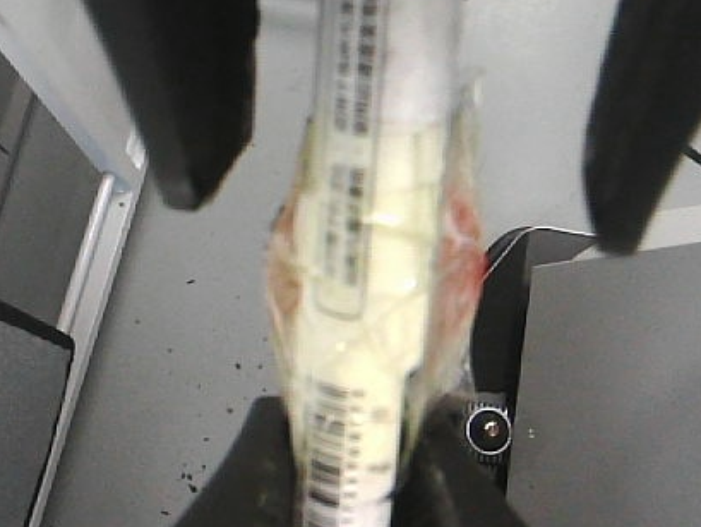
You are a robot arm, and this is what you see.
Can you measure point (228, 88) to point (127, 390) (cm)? 104.4 centimeters
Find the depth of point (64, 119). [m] 0.576 meters
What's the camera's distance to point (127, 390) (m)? 1.085 meters
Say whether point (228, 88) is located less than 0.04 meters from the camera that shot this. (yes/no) No
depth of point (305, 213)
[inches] 3.5 inches
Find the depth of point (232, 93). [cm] 9.3 centimeters
